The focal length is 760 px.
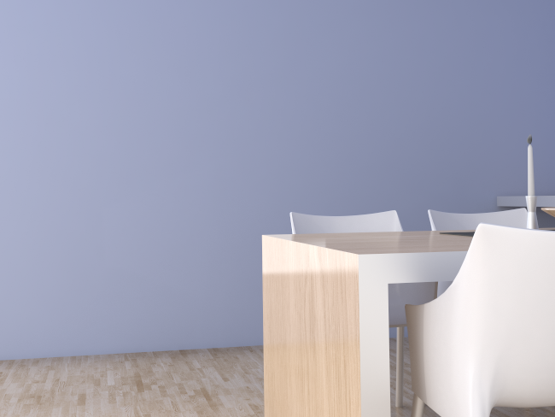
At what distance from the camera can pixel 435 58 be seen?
466 centimetres

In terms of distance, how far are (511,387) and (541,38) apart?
379 centimetres

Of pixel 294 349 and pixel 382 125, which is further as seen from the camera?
pixel 382 125

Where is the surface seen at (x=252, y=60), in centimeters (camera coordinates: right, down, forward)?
(-15, -87, 439)

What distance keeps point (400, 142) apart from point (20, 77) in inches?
88.0

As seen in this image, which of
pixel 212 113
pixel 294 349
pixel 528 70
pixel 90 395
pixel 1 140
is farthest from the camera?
pixel 528 70

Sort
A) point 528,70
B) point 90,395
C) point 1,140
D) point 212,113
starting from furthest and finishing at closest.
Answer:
1. point 528,70
2. point 212,113
3. point 1,140
4. point 90,395

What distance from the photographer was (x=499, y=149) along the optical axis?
15.6ft

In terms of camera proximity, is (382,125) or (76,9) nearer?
(76,9)

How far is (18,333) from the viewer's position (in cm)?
410

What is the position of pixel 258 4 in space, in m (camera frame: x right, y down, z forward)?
(-0.11, -1.20, 4.39)

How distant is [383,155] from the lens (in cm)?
458

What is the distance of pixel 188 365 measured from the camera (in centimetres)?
391

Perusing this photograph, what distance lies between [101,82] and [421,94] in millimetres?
1923

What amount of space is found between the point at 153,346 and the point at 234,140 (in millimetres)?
1249

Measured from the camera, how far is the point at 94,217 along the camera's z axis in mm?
4188

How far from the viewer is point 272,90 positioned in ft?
14.5

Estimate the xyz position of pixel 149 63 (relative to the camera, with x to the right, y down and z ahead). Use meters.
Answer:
(-0.72, -0.82, 4.25)

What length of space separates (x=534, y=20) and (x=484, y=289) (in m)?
3.78

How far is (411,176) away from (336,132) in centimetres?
54

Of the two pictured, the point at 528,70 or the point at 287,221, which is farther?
the point at 528,70

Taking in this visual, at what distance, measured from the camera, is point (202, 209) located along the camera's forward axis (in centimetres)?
433

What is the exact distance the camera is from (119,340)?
4.23 metres
